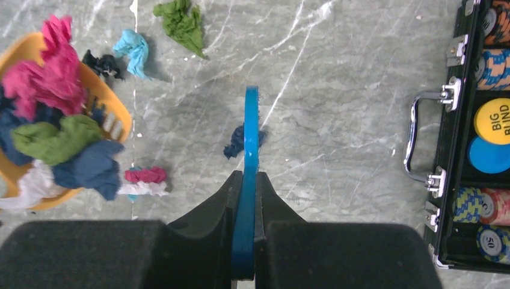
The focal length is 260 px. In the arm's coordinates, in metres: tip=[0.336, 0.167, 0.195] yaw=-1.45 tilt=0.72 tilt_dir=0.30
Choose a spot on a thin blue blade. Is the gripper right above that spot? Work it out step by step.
Thin blue blade: at (243, 259)
Spot straight below the gripper: (279, 134)
Error right in the image ≈ 0.009 m (measured in the arm's xy plane; from this camera angle, the point appears left of the landing spot)
Error up in the image ≈ -0.013 m
Image right, in the arm's axes = (cos(yaw), sin(yaw)) = (cos(-1.45), sin(-1.45)) = (0.121, -0.993)
Image up, in the arm's axes = (-sin(yaw), cos(yaw)) = (0.993, 0.121)
Move = error right × image right + error up × image up = 0.009 × (0.121, -0.993) + (-0.013) × (0.993, 0.121) = (-0.012, -0.011) m
Target = tip + move = (0.336, 0.167) + (-0.012, -0.011) = (0.324, 0.156) m
Length of the move = √((-0.012)² + (-0.011)²) = 0.016 m
Lined up (within 0.02 m)? 0.016 < 0.02, so yes
